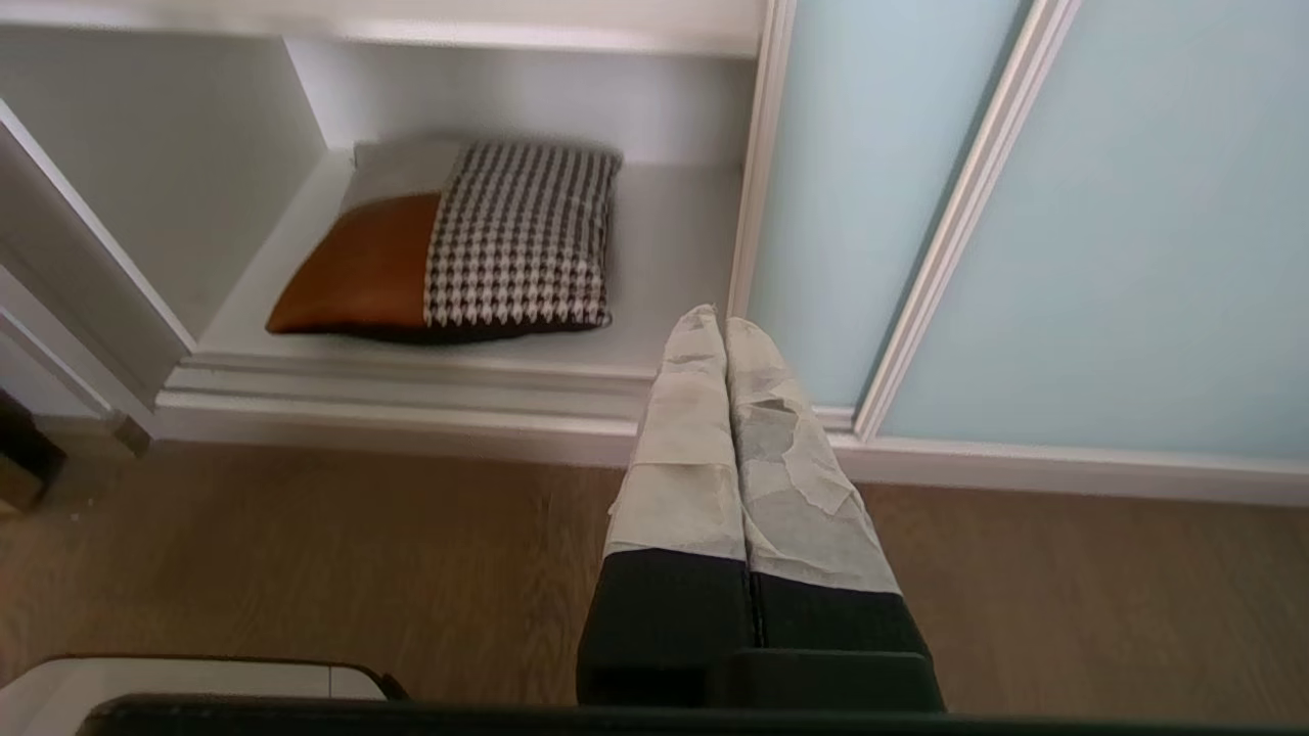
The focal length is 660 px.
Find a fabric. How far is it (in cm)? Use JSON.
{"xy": [520, 233], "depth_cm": 89.6}
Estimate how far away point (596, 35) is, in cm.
56.7
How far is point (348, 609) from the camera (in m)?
0.78
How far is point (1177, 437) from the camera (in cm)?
82.1
